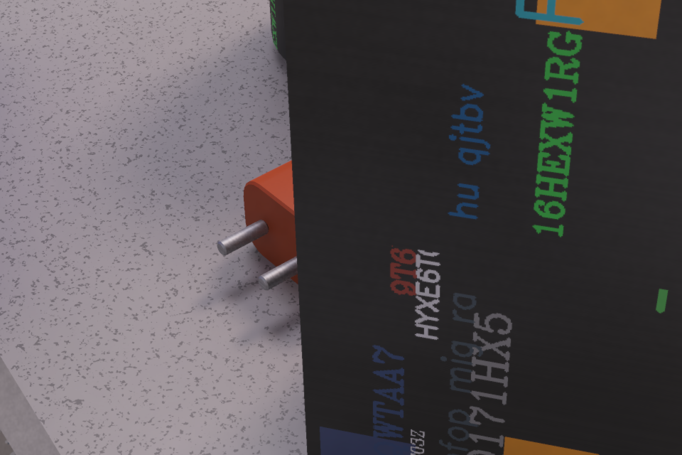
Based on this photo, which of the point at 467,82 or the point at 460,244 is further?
the point at 460,244

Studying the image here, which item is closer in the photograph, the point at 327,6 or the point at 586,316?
the point at 327,6

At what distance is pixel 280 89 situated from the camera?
48.4 centimetres

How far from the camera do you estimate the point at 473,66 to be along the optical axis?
0.270 metres

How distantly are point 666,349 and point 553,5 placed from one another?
0.083 metres

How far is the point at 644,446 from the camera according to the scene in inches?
12.60

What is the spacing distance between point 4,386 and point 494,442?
0.110 meters

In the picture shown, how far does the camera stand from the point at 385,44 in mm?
272

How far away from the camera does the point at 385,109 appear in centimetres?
28.2

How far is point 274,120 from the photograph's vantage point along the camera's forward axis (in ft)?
1.543

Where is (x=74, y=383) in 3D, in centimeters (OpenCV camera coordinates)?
(-7.0, 4.1, 38.1)

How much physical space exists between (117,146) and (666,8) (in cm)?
24.5

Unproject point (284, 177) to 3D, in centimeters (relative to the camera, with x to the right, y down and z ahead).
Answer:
(-1.6, -1.4, 40.4)

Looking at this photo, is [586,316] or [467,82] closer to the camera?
[467,82]

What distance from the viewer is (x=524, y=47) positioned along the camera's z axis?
0.265 metres

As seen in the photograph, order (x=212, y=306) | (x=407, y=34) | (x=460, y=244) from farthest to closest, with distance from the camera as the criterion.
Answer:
1. (x=212, y=306)
2. (x=460, y=244)
3. (x=407, y=34)

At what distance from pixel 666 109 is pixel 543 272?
4.8 centimetres

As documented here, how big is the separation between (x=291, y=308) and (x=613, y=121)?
15.3cm

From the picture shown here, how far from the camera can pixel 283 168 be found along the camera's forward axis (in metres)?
0.407

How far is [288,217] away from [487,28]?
5.55 inches

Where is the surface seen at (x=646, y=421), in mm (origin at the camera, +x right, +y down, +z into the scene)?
(66, 42, 315)

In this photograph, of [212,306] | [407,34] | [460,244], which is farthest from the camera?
[212,306]

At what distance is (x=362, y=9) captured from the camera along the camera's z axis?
26.9cm
